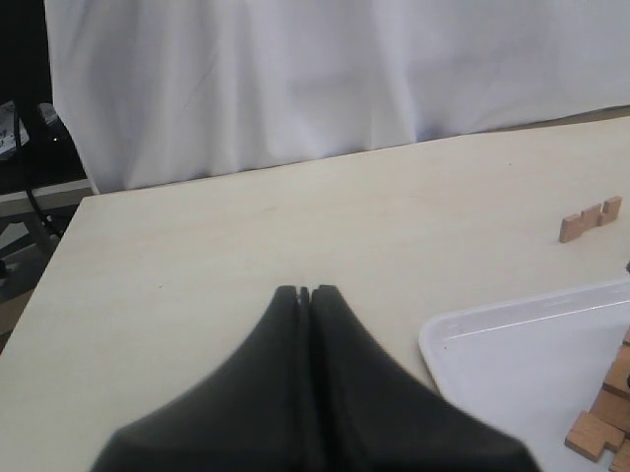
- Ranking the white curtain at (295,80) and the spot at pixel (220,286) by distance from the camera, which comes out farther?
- I think the white curtain at (295,80).
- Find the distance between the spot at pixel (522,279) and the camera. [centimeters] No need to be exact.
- The depth is 41 cm.
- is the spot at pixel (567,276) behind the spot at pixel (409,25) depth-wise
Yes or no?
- no
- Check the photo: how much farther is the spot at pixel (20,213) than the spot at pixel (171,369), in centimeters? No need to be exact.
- 31 cm more distance.
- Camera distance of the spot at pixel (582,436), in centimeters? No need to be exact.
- Estimated at 28 cm.
